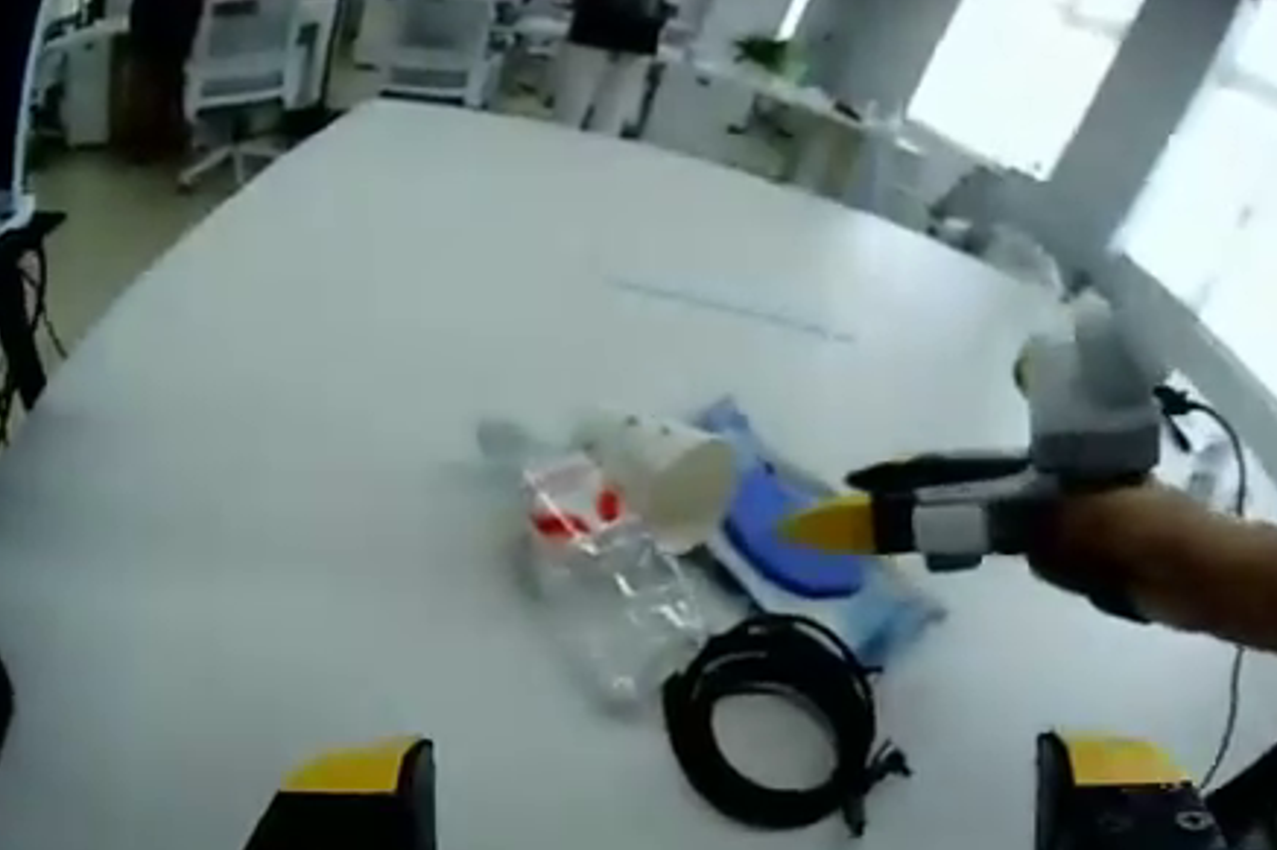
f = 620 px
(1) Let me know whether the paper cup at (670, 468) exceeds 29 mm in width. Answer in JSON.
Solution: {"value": true}
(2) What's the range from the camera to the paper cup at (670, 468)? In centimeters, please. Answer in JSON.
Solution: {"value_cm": 31}
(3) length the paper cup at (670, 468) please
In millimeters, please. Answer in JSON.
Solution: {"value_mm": 84}
